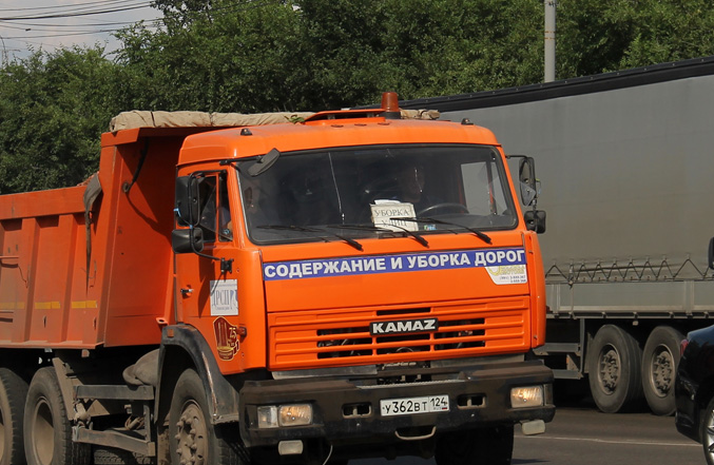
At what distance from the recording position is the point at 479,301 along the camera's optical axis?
33.3ft

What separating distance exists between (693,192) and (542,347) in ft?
29.7

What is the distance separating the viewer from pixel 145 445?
36.4ft

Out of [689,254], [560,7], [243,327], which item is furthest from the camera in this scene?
[560,7]

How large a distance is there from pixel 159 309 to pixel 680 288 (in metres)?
9.22

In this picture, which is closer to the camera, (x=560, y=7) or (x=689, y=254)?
(x=689, y=254)

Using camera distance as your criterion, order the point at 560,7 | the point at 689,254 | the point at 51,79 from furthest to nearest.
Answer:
the point at 51,79, the point at 560,7, the point at 689,254

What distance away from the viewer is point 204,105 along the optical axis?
38.3 meters

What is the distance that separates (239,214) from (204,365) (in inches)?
40.8

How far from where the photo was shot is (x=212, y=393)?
9.91 m

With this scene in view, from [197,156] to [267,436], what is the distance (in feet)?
7.18

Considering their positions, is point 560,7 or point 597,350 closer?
point 597,350

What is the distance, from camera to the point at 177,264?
10.9m

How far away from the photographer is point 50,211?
12596 millimetres

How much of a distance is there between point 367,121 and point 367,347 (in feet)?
5.61

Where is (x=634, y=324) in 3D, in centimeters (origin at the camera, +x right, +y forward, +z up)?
(364, 2009, -120)

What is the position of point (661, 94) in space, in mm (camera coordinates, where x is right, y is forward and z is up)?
(3882, 19476, 1762)

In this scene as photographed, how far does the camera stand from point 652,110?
19615 millimetres

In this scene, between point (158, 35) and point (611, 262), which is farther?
point (158, 35)

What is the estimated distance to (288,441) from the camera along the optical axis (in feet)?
31.7

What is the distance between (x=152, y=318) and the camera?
11.6 m

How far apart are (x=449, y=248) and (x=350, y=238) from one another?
675mm

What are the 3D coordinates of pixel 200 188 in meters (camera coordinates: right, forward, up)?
(-1.06, 10.28, 0.30)
